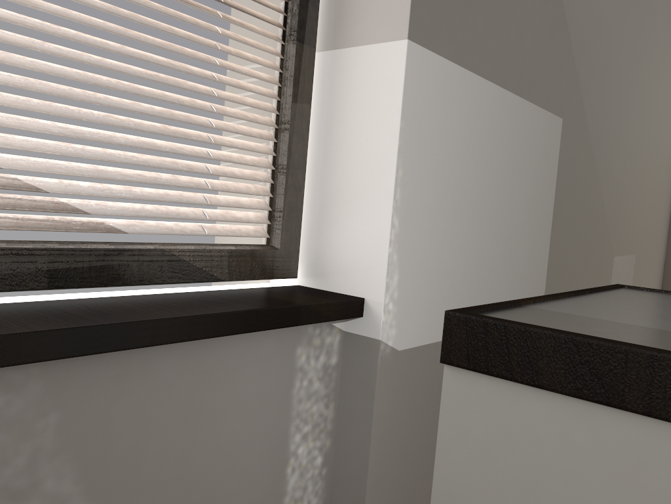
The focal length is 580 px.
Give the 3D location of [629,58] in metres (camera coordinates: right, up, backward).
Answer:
(1.43, 0.94, -2.83)

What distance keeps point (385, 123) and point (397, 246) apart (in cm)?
30

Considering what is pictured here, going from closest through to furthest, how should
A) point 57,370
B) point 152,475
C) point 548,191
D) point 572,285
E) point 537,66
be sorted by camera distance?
point 57,370
point 152,475
point 537,66
point 548,191
point 572,285

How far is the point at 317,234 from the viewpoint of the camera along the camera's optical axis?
5.08 ft

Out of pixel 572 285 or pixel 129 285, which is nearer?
pixel 129 285

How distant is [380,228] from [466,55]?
568 mm

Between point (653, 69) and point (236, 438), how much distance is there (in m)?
3.13

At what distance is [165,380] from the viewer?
1082 mm

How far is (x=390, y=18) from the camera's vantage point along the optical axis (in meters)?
1.40

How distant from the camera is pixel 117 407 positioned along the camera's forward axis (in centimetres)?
101

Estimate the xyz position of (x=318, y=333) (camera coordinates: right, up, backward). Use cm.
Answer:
(-4, -20, -141)

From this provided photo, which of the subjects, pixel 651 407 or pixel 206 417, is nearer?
pixel 651 407

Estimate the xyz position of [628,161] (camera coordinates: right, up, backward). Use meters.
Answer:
(1.53, 0.47, -3.02)

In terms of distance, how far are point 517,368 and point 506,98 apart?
1457 millimetres

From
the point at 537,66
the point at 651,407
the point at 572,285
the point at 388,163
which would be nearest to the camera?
the point at 651,407

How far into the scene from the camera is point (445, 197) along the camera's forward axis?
1.59 meters

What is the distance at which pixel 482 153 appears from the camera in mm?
1732

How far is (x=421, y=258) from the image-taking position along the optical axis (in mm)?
1526

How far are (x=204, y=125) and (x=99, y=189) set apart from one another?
0.93 ft

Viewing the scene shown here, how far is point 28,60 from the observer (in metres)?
1.03

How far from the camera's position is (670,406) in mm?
454

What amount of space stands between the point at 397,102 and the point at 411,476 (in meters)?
1.01
